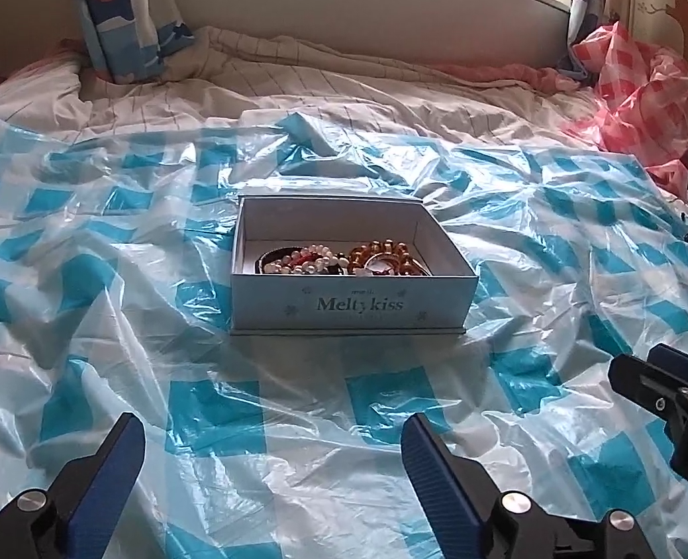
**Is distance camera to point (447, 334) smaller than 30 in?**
yep

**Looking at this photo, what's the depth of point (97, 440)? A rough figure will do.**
Close to 17 cm.

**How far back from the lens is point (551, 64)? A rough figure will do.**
Point (551, 64) sits about 121 cm away.

